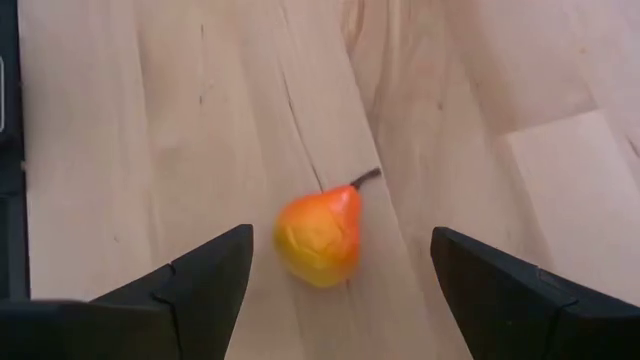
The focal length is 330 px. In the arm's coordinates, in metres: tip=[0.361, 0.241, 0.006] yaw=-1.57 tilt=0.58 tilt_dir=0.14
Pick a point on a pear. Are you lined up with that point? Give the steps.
Pear: at (320, 237)
Going straight down, the gripper lands at: (348, 236)
Gap right in the picture ≈ -0.008 m
Gap up in the picture ≈ -0.001 m
Picture right, in the arm's axes = (cos(yaw), sin(yaw)) = (cos(-1.57), sin(-1.57)) = (0.001, -1.000)
Picture up, in the arm's axes = (-sin(yaw), cos(yaw)) = (1.000, 0.001)
Move = gap right · picture right + gap up · picture up = -0.008 · (0.001, -1.000) + (-0.001) · (1.000, 0.001) = (-0.001, 0.008) m
Goal = tip + move = (0.361, 0.241) + (-0.001, 0.008) = (0.360, 0.249) m
Distance to move = √((-0.001)² + 0.008²) = 0.008 m
Lined up (within 0.02 m)? 0.008 < 0.02, so yes
